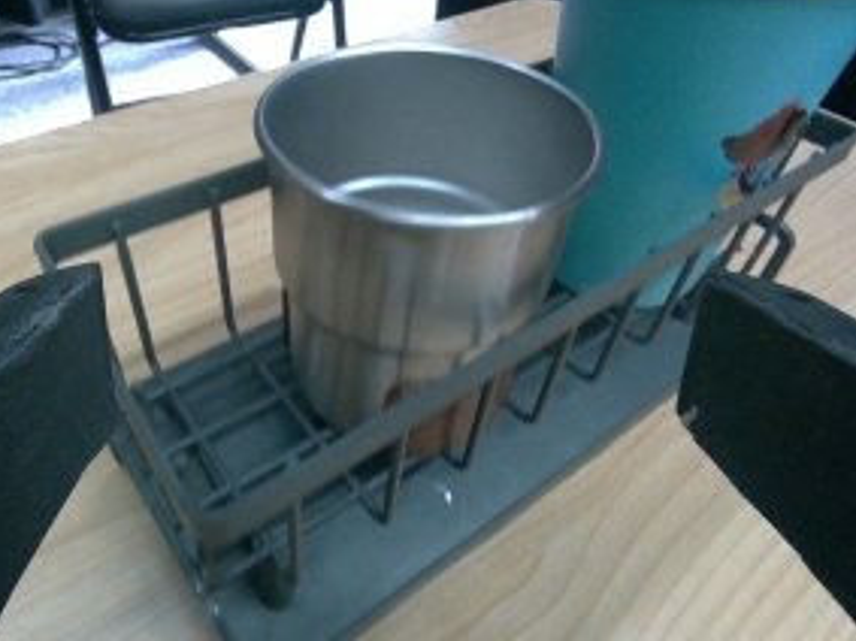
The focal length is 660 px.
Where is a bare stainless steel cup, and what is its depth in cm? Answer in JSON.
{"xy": [431, 146], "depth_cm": 19.3}
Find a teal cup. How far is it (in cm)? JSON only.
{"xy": [724, 7], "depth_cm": 14.6}
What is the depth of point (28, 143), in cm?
38.0
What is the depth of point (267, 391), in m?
0.21
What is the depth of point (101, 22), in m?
0.97
